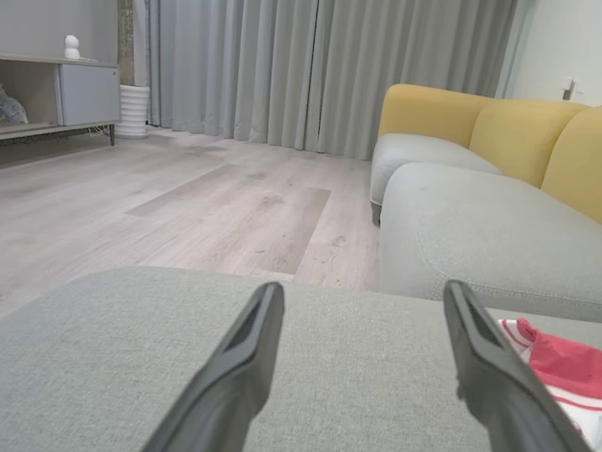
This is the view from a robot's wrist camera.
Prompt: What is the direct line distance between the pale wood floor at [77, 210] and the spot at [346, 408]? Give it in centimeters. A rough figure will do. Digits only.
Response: 164

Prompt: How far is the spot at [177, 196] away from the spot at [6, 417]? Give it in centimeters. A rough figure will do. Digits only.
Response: 177

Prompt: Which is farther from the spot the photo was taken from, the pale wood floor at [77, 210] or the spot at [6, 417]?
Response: pale wood floor at [77, 210]

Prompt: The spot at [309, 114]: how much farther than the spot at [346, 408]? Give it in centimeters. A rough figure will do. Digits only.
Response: 337

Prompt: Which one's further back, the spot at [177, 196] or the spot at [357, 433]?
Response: spot at [177, 196]

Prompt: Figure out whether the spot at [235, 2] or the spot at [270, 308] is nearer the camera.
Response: spot at [270, 308]

